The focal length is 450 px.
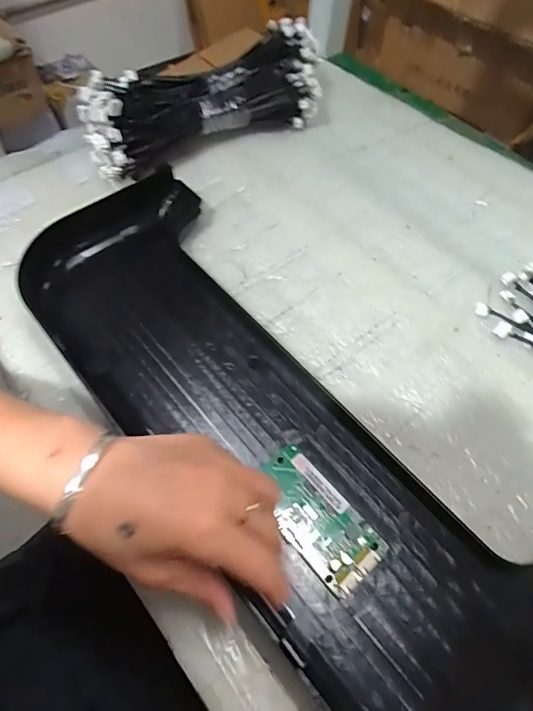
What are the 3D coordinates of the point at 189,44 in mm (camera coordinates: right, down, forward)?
(-369, -1484, 2118)

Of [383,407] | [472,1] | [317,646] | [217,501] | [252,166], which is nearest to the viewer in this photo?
[217,501]

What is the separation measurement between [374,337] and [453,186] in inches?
9.22

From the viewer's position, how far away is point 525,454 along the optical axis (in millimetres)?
348

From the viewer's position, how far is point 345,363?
0.381 meters

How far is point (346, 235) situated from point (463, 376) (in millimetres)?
181

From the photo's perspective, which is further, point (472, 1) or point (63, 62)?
point (63, 62)

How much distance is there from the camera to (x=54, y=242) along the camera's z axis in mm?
395

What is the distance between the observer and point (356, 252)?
44.7 cm

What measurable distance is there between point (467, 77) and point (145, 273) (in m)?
1.501

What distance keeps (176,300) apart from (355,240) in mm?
190

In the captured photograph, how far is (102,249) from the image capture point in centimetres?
42.3

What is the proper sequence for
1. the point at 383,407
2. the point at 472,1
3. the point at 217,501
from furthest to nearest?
the point at 472,1 > the point at 383,407 > the point at 217,501

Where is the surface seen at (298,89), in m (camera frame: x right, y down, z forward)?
(0.037, -0.308, 0.518)

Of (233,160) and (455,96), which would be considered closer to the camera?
(233,160)

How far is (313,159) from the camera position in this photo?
1.702 feet

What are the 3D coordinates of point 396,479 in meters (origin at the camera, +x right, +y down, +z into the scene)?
(0.094, 0.090, 0.331)

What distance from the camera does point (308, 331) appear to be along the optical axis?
0.394 meters

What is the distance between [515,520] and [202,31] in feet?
6.898

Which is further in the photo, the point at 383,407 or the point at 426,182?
the point at 426,182

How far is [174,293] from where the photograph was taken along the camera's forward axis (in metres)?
0.413

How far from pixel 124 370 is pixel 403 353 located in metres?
0.235

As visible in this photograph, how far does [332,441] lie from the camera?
341 mm
